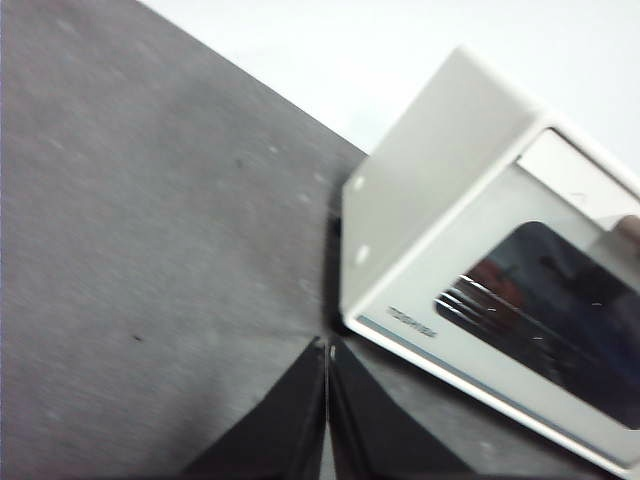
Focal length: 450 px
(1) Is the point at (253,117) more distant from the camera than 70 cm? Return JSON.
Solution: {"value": false}
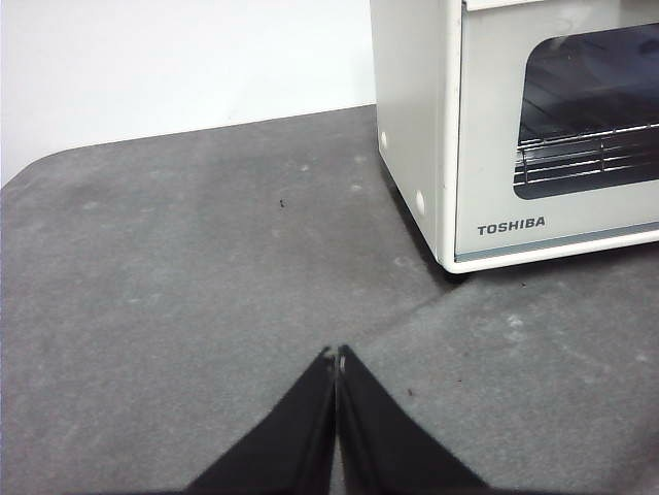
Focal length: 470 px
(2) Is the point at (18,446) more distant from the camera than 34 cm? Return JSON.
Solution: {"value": false}
